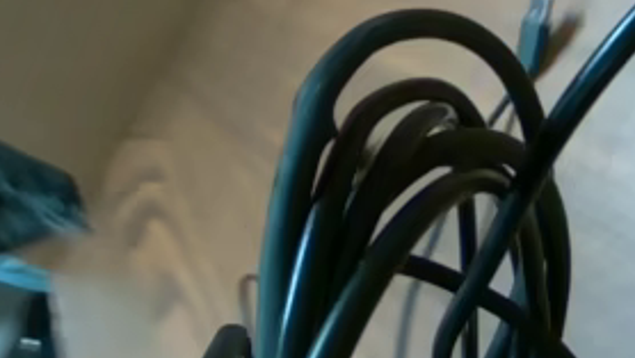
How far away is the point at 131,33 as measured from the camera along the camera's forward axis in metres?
0.830

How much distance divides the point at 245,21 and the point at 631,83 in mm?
436

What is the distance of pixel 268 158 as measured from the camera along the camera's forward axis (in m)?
0.555

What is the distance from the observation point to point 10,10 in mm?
769

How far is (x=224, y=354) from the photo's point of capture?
0.083 metres

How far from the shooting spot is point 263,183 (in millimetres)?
547

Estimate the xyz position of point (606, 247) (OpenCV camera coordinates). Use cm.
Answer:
(11.3, 2.6, 30.2)

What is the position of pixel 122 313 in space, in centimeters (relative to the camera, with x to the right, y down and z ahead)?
(-17.7, 12.0, 67.9)

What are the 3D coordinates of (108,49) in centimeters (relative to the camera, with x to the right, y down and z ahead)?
(-24.0, -14.9, 82.7)

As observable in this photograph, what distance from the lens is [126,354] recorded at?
64.1cm

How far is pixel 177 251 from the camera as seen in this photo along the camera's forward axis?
2.070ft

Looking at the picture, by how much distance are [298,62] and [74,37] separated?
35.8 cm

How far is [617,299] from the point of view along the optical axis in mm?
292

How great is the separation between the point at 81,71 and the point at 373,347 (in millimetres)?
566

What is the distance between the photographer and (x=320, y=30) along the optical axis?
557 millimetres
